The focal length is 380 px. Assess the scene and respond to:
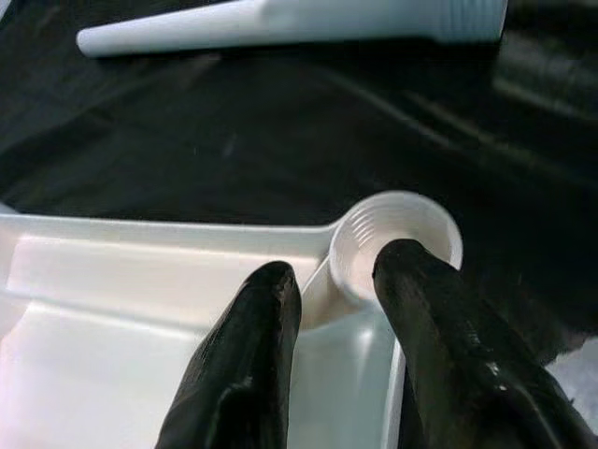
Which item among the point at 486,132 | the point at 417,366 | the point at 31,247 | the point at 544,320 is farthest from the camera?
the point at 31,247

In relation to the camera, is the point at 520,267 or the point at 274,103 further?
the point at 274,103

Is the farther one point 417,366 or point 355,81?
point 355,81

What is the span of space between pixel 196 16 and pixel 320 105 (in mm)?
136

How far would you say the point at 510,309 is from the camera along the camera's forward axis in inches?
6.24

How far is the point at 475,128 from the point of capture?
0.201 m

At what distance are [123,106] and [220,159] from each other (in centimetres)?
12.6

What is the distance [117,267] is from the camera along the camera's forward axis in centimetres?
22.4

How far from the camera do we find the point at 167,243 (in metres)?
0.221

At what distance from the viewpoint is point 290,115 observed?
241 millimetres

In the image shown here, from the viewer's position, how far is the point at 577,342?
0.150 metres

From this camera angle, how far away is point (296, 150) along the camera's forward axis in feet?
0.747

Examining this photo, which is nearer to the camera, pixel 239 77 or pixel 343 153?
pixel 343 153

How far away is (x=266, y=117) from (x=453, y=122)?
115mm

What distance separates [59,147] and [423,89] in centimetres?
29.4

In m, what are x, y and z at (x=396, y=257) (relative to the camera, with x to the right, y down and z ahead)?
(0.022, 0.008, 0.088)

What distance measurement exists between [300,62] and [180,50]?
0.117 m

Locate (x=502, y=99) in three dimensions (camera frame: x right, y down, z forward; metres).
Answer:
(0.108, -0.068, 0.202)

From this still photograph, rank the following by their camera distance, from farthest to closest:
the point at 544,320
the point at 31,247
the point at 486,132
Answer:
the point at 31,247, the point at 486,132, the point at 544,320

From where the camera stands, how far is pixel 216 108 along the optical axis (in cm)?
26.9

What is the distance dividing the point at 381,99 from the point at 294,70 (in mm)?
67

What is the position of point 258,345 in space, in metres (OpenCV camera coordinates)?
(-0.007, 0.021, 0.065)

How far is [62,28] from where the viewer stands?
0.384 m
